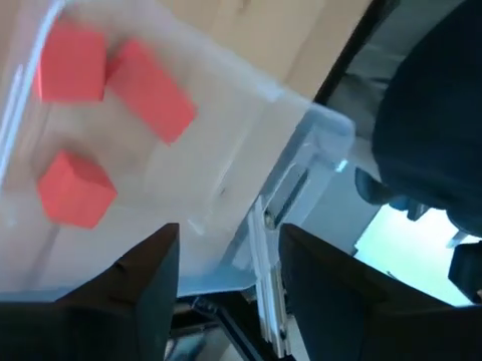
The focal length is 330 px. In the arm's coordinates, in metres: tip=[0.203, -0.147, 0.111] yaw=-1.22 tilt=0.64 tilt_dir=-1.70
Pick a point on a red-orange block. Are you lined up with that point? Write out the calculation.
Red-orange block: at (83, 50)
Spot straight below the gripper: (104, 109)
Offset right in the image ≈ -0.010 m
Offset up in the image ≈ 0.041 m
Image right, in the arm's axes = (cos(yaw), sin(yaw)) = (cos(-1.22), sin(-1.22)) = (0.344, -0.939)
Image up, in the arm's axes = (-sin(yaw), cos(yaw)) = (0.939, 0.344)
Move = offset right × image right + offset up × image up = -0.010 × (0.344, -0.939) + 0.041 × (0.939, 0.344) = (0.035, 0.023) m
Goal = tip + move = (0.203, -0.147) + (0.035, 0.023) = (0.238, -0.124) m
Distance to move = √(0.035² + 0.023²) = 0.042 m
Lined up (within 0.02 m)? 0.042 ≥ 0.02, so no
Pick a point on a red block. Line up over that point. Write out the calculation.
Red block: at (76, 190)
Spot straight below the gripper: (104, 109)
Offset right in the image ≈ -0.033 m
Offset up in the image ≈ -0.025 m
Image right, in the arm's axes = (cos(yaw), sin(yaw)) = (cos(-1.22), sin(-1.22)) = (0.344, -0.939)
Image up, in the arm's axes = (-sin(yaw), cos(yaw)) = (0.939, 0.344)
Move = offset right × image right + offset up × image up = -0.033 × (0.344, -0.939) + (-0.025) × (0.939, 0.344) = (-0.035, 0.022) m
Goal = tip + move = (0.203, -0.147) + (-0.035, 0.022) = (0.168, -0.125) m
Distance to move = √((-0.035)² + 0.022²) = 0.041 m
Already lined up (within 0.02 m)? 0.041 ≥ 0.02, so no
